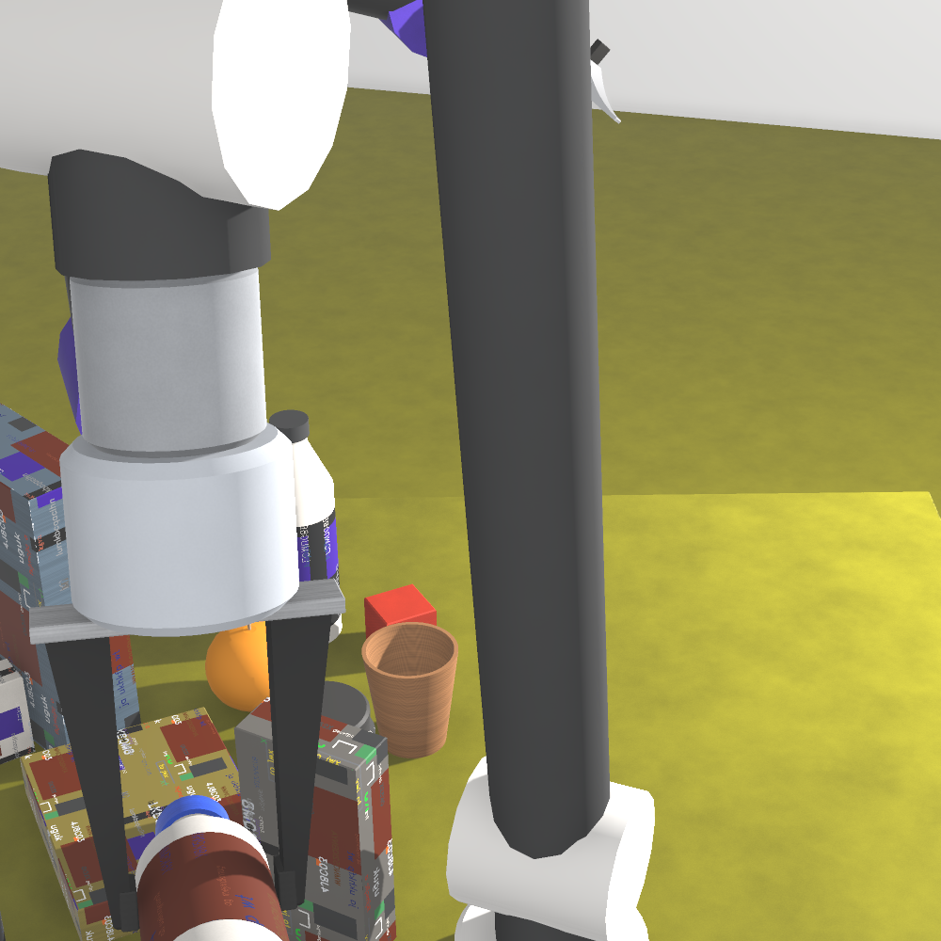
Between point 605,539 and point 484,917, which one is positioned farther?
point 605,539

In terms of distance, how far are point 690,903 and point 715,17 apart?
342.6 centimetres

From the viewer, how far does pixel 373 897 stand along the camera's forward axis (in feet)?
3.679

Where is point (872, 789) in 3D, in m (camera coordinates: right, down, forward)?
(0.287, 0.228, 1.288)

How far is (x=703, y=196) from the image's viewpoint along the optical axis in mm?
3985

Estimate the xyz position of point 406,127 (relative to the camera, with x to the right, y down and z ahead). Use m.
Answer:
(-0.157, -0.836, 4.407)

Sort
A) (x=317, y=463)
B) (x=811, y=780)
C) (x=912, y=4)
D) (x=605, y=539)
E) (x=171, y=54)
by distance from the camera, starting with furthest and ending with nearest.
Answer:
(x=912, y=4)
(x=605, y=539)
(x=317, y=463)
(x=811, y=780)
(x=171, y=54)

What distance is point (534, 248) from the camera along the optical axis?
0.801m

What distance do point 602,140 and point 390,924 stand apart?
3.349 metres

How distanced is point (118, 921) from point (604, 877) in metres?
0.436

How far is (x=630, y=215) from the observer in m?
3.895

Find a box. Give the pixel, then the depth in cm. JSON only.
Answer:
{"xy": [337, 832], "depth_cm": 109.2}

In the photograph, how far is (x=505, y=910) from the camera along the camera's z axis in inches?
42.00

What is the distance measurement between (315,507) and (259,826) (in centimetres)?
32.4

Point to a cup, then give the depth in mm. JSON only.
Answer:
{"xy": [411, 698], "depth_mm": 1288}

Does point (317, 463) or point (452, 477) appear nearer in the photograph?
point (317, 463)

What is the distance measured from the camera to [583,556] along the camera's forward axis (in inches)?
36.18

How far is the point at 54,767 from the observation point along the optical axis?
49.97 inches

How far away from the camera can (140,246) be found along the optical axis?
22.20 inches
